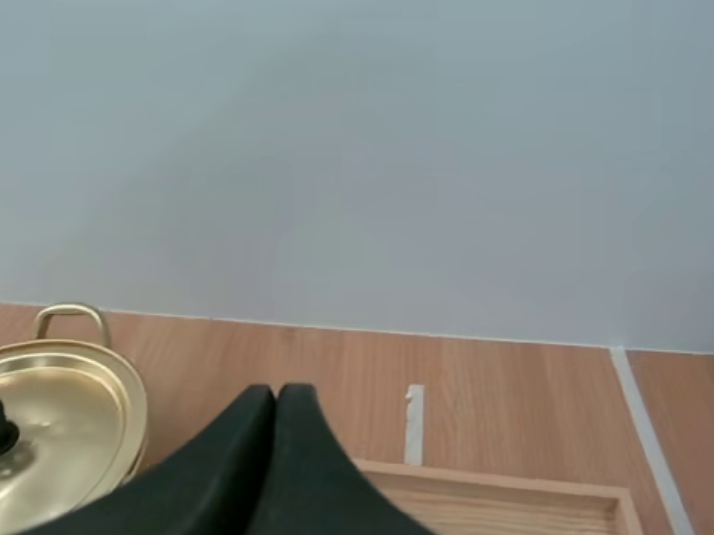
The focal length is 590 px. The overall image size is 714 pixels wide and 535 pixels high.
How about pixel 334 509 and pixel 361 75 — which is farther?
pixel 361 75

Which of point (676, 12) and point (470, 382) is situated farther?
point (470, 382)

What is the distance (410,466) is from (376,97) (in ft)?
0.775

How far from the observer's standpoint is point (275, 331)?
20.13 inches

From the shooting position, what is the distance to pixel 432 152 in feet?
1.316

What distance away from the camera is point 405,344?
49.8cm

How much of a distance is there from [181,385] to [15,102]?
0.243 m

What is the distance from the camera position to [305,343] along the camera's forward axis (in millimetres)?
498

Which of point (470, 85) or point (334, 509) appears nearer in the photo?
point (334, 509)

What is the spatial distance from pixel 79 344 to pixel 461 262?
0.918 ft

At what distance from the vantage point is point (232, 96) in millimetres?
390

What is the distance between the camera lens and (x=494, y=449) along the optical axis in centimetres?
41.1

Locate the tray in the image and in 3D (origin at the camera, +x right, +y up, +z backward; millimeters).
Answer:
(510,484), at (93, -132, -361)

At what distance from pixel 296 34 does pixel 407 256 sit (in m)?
0.186

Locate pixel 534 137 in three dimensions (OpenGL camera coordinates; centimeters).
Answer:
(11.7, 8.6, -38.6)

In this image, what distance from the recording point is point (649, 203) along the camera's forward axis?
0.409m

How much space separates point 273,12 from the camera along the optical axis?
1.153 ft

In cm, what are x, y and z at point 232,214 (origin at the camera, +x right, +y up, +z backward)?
(-9.6, 4.1, -45.3)
